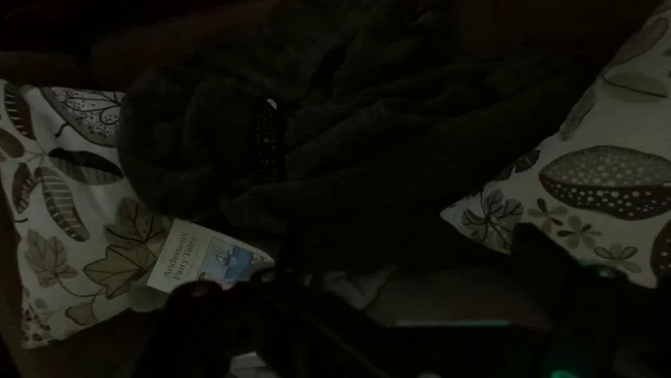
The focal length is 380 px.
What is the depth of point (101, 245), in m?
0.637
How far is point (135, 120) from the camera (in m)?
0.621
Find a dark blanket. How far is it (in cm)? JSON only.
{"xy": [377, 136], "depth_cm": 61.3}
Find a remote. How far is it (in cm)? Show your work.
Pixel: (268, 142)
Edge pixels: (264, 98), (269, 182)
Apparent span = √((269 - 264)² + (182 - 98)²) = 84 px
True span ≈ 14.9 cm
Distance from the camera = focal length · true span / apparent span = 380 · 14.9 / 84 = 67.4 cm
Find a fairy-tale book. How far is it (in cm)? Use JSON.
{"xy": [205, 256], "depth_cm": 65.9}
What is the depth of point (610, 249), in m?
0.491
